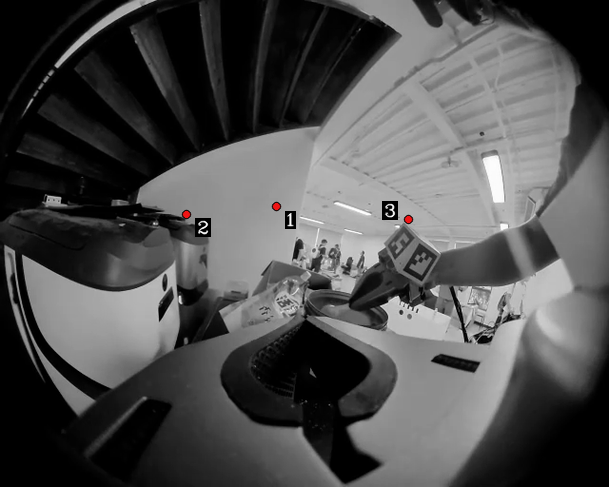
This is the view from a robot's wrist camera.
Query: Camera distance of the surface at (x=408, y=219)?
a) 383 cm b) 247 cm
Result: a
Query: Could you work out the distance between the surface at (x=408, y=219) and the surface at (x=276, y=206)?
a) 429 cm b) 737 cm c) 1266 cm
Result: a
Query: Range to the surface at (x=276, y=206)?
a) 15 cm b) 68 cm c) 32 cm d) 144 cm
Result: d
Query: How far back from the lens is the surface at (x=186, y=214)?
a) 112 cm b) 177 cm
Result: a
